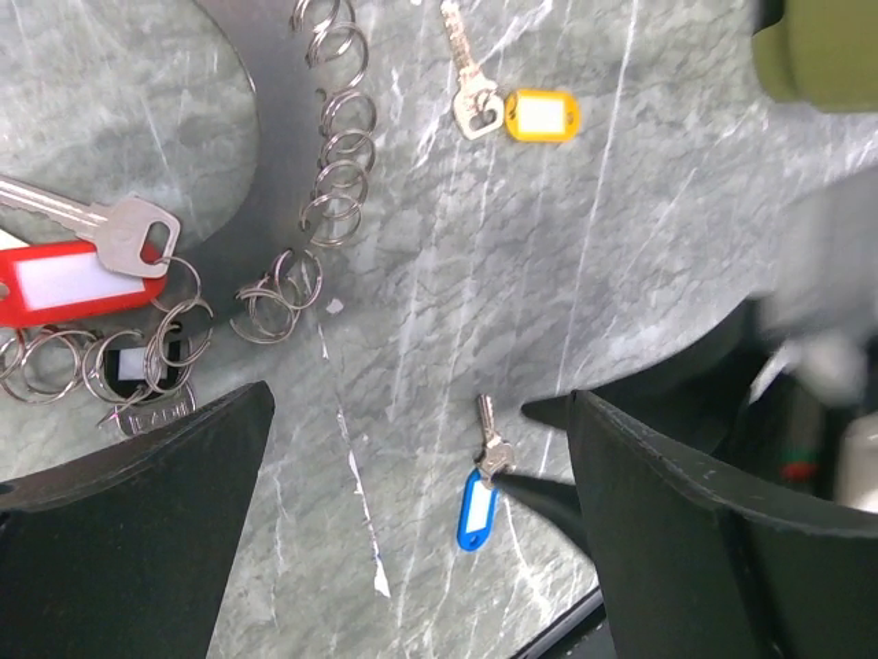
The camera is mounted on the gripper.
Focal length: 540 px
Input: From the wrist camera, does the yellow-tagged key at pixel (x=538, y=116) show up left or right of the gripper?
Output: right
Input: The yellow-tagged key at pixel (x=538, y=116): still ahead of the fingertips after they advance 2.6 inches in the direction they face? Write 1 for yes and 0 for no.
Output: 1
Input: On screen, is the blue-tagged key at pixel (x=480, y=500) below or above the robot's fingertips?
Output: below
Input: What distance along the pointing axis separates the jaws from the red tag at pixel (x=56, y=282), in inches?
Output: 1.0
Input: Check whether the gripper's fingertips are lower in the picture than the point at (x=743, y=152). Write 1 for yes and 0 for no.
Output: 1
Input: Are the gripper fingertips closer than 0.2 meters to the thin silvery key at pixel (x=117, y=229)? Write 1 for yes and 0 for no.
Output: 1
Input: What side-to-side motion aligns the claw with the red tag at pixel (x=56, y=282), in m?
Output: left by 0.104
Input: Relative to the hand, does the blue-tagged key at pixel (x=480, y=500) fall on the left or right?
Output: right
